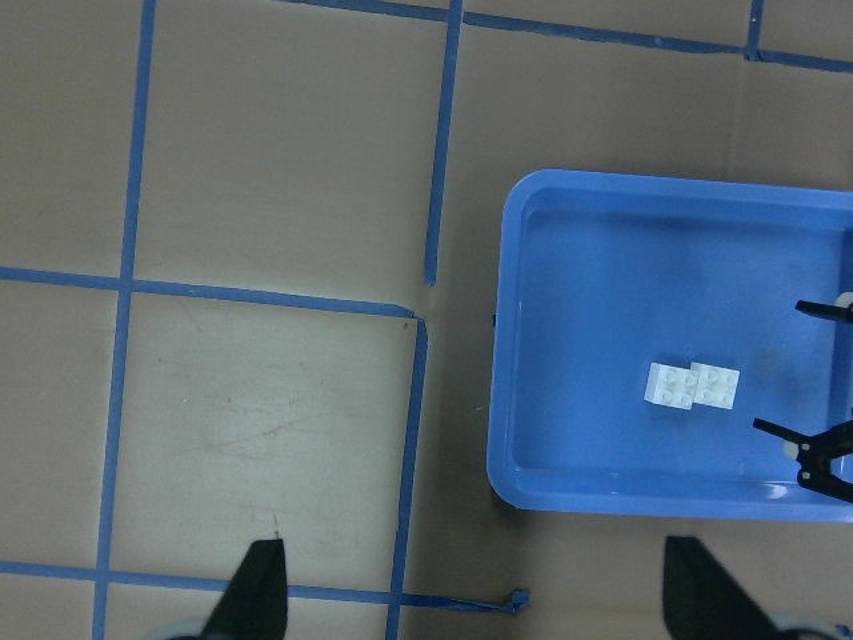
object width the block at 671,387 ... 3.8 cm
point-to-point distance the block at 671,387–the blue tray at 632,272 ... 9.8 cm
